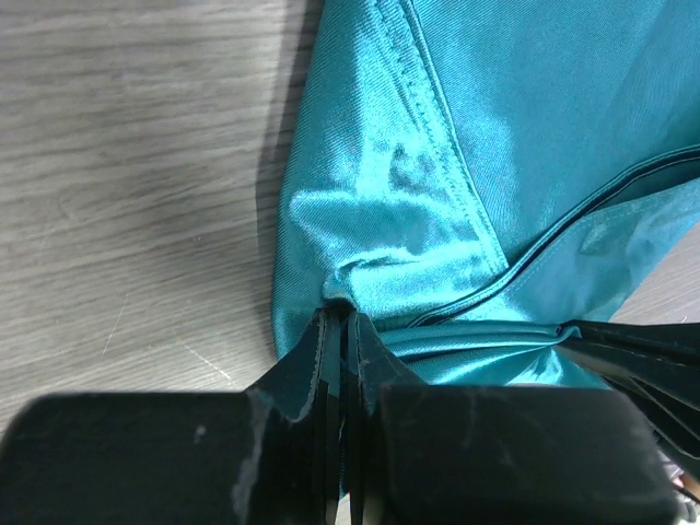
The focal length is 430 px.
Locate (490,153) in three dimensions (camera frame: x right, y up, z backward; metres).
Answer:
(0.048, 0.038, -0.146)

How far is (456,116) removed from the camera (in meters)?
0.13

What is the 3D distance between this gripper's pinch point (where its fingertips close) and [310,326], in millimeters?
29

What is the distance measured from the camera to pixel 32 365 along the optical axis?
11.4cm

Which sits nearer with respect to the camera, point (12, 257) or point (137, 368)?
point (12, 257)

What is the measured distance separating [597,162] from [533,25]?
7.2 cm

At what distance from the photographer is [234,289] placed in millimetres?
131

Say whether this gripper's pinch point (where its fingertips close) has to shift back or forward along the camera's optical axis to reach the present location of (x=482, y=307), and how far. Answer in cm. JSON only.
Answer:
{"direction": "forward", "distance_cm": 3.7}

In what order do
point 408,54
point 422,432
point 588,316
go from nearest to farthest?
point 422,432 → point 408,54 → point 588,316

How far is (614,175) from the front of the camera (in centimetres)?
18.2

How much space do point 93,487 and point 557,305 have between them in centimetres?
22.1

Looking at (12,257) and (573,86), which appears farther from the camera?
(573,86)

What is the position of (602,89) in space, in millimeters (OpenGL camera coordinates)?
(91, 64, -154)

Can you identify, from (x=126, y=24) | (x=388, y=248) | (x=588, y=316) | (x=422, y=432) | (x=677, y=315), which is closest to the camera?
(x=422, y=432)

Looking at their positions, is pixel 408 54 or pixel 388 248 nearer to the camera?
pixel 408 54

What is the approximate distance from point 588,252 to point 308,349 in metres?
0.16

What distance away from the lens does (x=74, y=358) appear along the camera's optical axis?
0.12 meters

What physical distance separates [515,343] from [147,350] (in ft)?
0.52

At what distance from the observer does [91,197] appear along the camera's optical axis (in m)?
0.10

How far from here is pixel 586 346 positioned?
0.21m

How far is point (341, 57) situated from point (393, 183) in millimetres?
41

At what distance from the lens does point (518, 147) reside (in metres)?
0.15

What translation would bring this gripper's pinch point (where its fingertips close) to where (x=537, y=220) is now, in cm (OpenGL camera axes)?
(8.0, 3.7, -2.6)

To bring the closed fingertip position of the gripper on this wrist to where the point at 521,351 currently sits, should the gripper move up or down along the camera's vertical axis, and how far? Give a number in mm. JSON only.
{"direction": "down", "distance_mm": 24}

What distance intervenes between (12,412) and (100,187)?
73mm

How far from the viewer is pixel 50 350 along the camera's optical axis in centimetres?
11.4

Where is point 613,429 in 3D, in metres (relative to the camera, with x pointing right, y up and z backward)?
(0.020, -0.013, -0.032)
